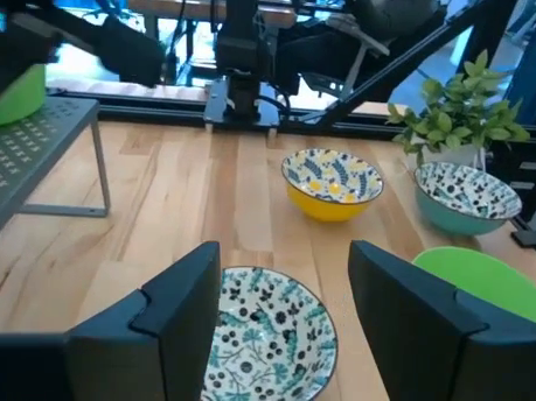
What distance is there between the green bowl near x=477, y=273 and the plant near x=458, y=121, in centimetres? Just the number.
21.6
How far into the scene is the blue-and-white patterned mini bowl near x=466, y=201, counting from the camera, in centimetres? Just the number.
48.3
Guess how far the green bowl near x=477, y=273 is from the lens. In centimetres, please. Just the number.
36.6
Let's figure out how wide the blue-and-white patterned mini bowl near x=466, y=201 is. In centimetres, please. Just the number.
11.4
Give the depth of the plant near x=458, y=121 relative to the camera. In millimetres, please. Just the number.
487
